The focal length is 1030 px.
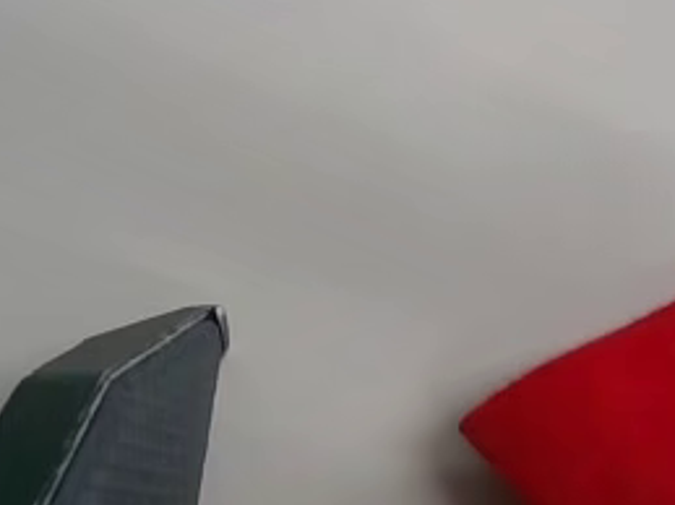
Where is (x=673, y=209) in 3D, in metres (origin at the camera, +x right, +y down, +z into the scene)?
(0.040, -0.005, 0.119)

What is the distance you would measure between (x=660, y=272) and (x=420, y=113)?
0.033m

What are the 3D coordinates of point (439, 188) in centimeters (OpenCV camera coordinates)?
(1.1, -0.7, 11.4)

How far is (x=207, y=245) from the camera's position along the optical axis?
0.349ft

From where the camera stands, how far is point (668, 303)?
11.5 centimetres

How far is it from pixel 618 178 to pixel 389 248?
0.098 feet

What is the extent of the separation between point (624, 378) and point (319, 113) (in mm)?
44

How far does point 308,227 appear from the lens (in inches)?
4.31

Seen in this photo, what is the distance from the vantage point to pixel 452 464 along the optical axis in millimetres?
104

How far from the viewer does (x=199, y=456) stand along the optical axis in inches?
3.47

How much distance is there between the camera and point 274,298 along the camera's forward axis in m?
0.106

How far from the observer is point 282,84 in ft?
0.371

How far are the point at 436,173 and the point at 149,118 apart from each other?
0.102 feet

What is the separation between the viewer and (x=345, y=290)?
0.108 m

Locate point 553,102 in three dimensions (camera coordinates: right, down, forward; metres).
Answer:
(0.026, -0.018, 0.120)

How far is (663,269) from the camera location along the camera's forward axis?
0.382 ft
